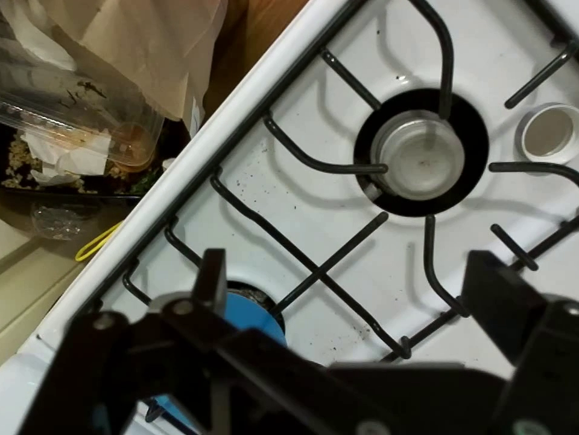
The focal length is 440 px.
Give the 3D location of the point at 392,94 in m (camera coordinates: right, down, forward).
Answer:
(0.076, -0.092, 0.338)

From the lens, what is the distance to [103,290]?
38.8 cm

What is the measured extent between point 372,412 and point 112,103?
0.540 m

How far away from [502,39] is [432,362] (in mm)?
260

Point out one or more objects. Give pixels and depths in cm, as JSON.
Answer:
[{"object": "rack", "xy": [318, 270], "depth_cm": 33.9}]

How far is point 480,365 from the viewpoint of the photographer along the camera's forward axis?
0.389m

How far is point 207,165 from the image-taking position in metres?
0.345

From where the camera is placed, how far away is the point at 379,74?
13.16 inches

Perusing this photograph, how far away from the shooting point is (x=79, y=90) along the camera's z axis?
0.525 meters

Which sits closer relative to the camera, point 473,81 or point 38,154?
point 473,81

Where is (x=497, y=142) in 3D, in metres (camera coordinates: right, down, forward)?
(0.157, -0.056, 0.347)

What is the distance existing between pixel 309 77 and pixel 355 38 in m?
0.042

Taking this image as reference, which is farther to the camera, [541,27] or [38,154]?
[38,154]

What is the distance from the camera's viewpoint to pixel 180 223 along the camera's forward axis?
0.382 m

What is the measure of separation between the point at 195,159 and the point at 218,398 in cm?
26.8

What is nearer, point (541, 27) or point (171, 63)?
point (541, 27)

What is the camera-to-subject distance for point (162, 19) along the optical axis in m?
0.473

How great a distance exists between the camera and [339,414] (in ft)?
0.238
